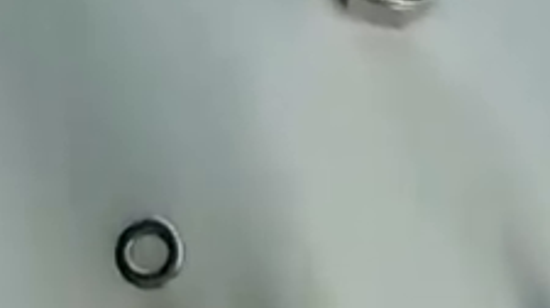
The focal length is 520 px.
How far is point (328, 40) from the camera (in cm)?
15.7
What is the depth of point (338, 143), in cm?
14.6
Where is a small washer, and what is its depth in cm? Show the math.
Location: (152, 243)
Opposite edges: (149, 218), (149, 287)
Apparent size = 287 - 218 = 69 px
Real size ≈ 1.9 cm
Distance = focal length · real size / apparent size = 520 · 1.9 / 69 = 14.3 cm
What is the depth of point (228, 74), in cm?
15.7
